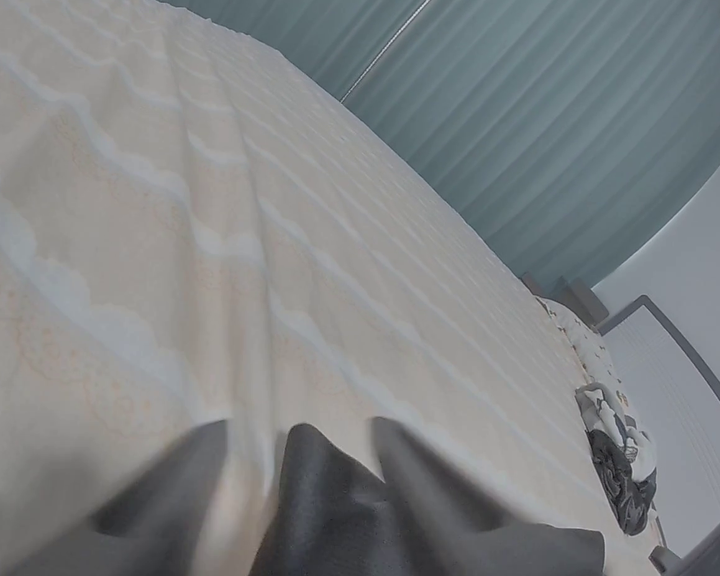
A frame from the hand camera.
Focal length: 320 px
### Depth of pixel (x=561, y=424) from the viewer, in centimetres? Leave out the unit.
46.9

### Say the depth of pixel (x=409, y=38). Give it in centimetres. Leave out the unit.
116.2

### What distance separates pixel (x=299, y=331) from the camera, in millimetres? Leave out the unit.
158

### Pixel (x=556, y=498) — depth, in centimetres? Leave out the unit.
28.8

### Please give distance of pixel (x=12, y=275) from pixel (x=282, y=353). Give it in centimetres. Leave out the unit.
10.8

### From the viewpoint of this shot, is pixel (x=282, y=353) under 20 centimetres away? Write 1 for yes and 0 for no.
1

